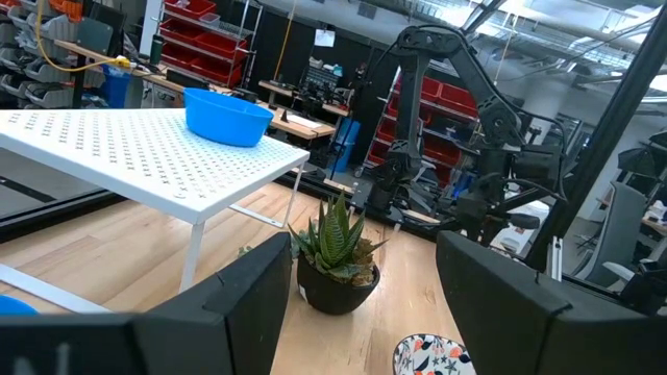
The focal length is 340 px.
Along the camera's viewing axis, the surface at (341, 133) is 137.6 inches out.
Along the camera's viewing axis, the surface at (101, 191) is 18.4 inches out.
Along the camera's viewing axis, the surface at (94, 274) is 13.3 inches out.
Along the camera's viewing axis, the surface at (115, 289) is 13.0 inches out.
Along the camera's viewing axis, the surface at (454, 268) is 3.7 inches out.
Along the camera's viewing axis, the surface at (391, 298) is 18.8 inches out.
